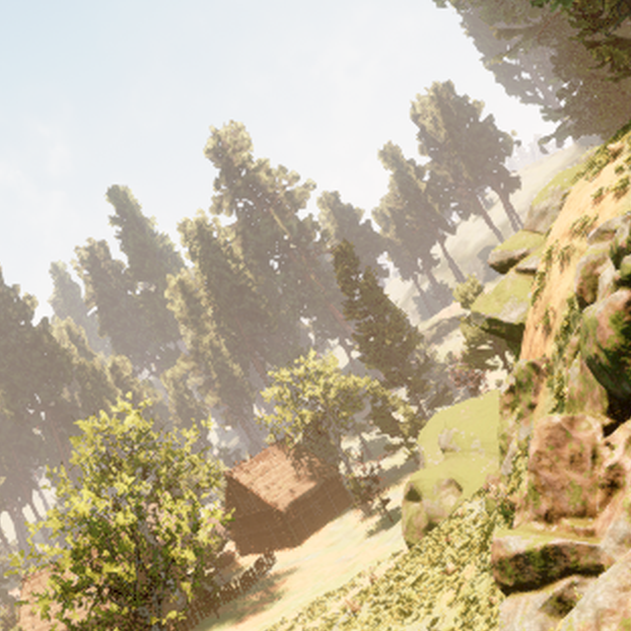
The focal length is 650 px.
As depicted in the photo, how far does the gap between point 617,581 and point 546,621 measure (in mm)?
3127

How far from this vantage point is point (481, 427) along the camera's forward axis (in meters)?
32.1

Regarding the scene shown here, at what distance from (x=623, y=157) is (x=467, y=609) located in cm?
1219

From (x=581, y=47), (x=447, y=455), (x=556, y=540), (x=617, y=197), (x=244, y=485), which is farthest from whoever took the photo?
(x=581, y=47)

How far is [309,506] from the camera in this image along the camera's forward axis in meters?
58.3

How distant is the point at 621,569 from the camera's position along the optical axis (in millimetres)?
9644

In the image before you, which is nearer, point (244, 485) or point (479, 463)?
point (479, 463)

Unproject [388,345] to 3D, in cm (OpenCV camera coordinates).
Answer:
(719, 336, 7213)

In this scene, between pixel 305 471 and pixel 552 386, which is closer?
pixel 552 386

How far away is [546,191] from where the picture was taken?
2300 centimetres

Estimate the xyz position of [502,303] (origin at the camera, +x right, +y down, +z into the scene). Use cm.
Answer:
(565, -36, 2181)

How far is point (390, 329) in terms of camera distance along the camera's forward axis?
230ft

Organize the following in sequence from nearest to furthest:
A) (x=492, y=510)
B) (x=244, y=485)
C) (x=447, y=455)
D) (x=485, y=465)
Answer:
(x=492, y=510) < (x=485, y=465) < (x=447, y=455) < (x=244, y=485)

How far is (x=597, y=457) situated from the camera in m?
13.1

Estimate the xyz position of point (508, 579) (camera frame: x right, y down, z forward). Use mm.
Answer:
(3511, 5027, 13108)

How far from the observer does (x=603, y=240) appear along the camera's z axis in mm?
15118

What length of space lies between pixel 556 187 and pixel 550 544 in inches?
533

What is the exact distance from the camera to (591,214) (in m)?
17.6

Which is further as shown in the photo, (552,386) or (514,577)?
(552,386)

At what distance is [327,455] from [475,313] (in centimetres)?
4977

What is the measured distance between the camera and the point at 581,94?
69292 millimetres

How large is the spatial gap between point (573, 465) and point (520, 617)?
9.78ft

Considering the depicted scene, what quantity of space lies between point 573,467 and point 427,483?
18642mm
